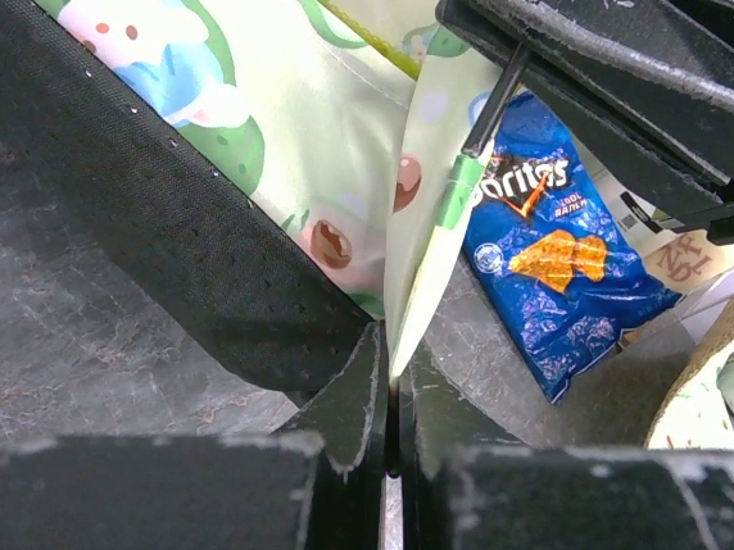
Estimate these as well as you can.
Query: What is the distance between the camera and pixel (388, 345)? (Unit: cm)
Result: approximately 12.2 cm
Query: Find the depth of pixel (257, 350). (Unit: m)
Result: approximately 0.157 m
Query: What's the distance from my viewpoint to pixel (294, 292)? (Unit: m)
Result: approximately 0.150 m
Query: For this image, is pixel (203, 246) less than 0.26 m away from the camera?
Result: yes
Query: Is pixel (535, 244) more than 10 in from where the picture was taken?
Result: yes
